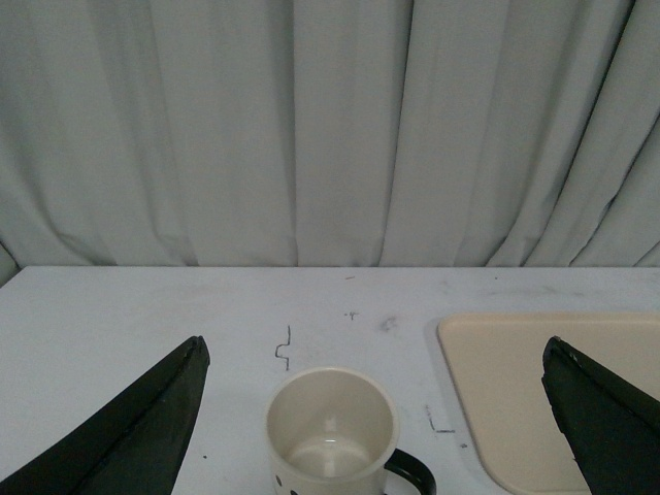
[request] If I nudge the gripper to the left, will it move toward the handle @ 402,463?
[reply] no
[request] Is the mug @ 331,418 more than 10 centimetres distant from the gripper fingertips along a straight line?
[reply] yes
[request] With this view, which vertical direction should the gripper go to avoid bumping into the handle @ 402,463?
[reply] up
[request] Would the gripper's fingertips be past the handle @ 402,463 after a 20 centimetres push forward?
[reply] yes
